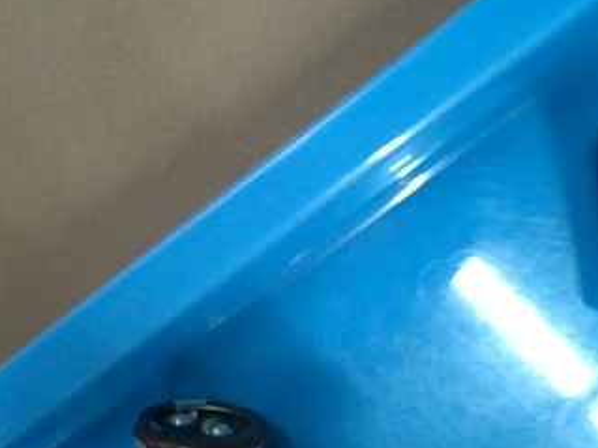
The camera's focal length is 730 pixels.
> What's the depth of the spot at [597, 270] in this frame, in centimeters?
around 17.2 cm
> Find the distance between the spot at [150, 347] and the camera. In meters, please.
around 0.143 m
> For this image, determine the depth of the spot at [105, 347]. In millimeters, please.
around 136 mm
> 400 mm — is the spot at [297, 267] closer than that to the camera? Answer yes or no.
yes
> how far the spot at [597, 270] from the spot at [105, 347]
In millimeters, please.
around 111 mm
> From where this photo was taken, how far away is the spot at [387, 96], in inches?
around 5.3 in
